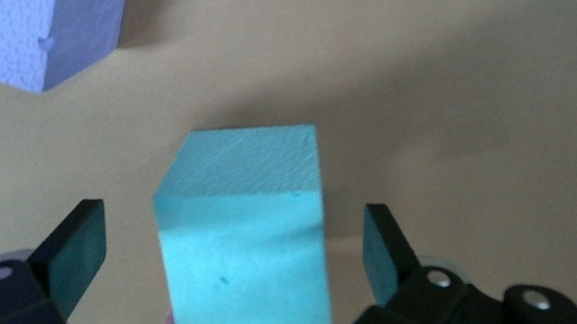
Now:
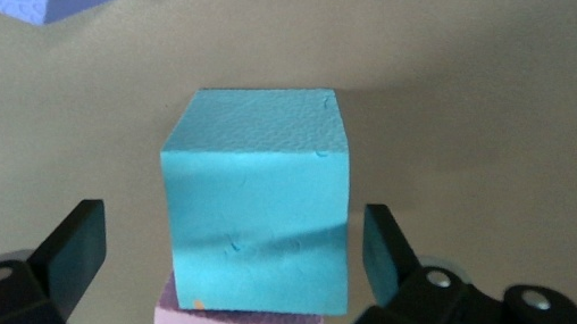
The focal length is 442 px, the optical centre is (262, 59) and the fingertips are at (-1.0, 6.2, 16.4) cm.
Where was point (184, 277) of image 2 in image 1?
[181, 310]
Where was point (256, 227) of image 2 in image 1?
[242, 262]
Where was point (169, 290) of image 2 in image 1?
[171, 321]
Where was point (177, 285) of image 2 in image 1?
[176, 318]
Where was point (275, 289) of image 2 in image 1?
[264, 315]
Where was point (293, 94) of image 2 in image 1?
[276, 132]
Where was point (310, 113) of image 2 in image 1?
[289, 151]
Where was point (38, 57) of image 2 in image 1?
[42, 108]
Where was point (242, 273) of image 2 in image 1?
[233, 303]
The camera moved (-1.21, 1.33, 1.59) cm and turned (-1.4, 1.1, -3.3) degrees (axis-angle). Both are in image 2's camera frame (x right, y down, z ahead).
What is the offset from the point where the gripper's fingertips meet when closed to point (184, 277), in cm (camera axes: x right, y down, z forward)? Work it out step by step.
In image 1: (181, 310)
Lens distortion: small
With the camera's turn undone = (181, 310) rotated by (1.4, -1.1, 3.3) degrees = (159, 292)
Shift in x = 159 - 184 = -25 px
Pixels from centre = 159 - 262 = -103 px
Depth = (focal length · move right - pixels from centre · move ahead) / shift = (442 · (-1.21) - (-103) · 1.59) / (-25) = (-534.82 - (-163.77)) / (-25) = -371.05 / (-25) = 14.8 cm
Right of the camera = (x - centre x) · depth / focal length = (184 - 262) · 14.8 / 442 = -2.6 cm
Down from the camera = (y - centre y) · depth / focal length = (277 - 59) · 14.8 / 442 = 7.3 cm
From the fingertips = (right, down, depth) - fingertips = (-2.6, 7.3, 14.8) - (-1.0, 6.2, 16.4) = (-1.6, 1.1, -1.6) cm
Between the fingers? yes
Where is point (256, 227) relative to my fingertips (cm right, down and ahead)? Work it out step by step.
In image 1: (242, 262)
Lens distortion: small
With the camera's turn undone = (242, 262) rotated by (1.4, -1.1, 3.3) degrees = (223, 248)
Shift in x = 223 - 256 = -33 px
Pixels from centre = 223 - 262 = -39 px
Depth = (focal length · move right - pixels from centre · move ahead) / shift = (442 · (-1.21) - (-39) · 1.59) / (-33) = (-534.82 - (-62.01)) / (-33) = -472.81 / (-33) = 14.3 cm
Right of the camera = (x - centre x) · depth / focal length = (256 - 262) · 14.3 / 442 = -0.2 cm
Down from the camera = (y - centre y) · depth / focal length = (227 - 59) · 14.3 / 442 = 5.4 cm
From the fingertips = (right, down, depth) - fingertips = (-0.2, 5.4, 14.3) - (-1.0, 6.2, 16.4) = (0.8, -0.8, -2.1) cm
Between the fingers? yes
